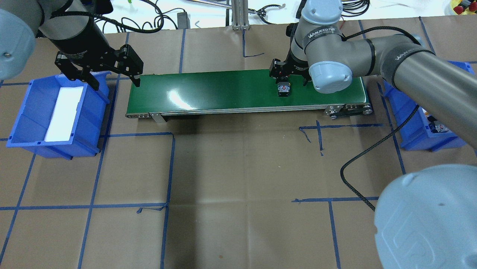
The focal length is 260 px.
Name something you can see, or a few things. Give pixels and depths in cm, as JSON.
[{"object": "black power adapter", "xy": [183, 19], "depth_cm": 121.2}, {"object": "aluminium frame post", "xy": [239, 8], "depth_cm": 97.5}]
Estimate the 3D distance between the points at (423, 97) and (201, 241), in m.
0.636
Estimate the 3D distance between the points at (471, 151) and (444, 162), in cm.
9.6
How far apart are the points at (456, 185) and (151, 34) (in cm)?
113.3
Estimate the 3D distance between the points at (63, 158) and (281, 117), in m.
0.747
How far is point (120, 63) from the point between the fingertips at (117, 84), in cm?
7.3
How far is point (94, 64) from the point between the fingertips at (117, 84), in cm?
8.5
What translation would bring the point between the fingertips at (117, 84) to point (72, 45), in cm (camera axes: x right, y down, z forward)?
0.3, -3.2, -15.9
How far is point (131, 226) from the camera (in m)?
0.774
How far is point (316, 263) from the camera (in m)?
0.711
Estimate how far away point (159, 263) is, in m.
0.729
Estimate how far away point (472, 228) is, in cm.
17.7
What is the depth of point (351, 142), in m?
0.848
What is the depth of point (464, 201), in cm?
18.7
